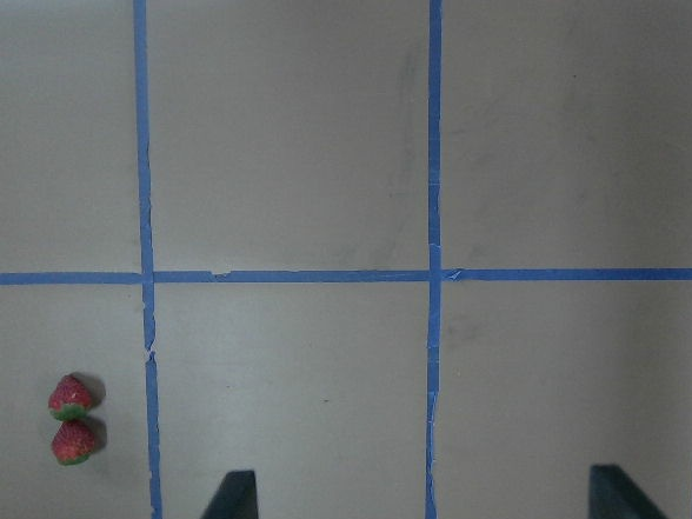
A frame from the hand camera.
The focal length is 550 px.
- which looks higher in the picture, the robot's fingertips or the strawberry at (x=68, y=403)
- the strawberry at (x=68, y=403)
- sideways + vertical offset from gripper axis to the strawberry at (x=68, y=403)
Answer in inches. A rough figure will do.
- left by 11 inches and down by 3 inches
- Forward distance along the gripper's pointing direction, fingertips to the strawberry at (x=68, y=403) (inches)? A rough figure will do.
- 11 inches
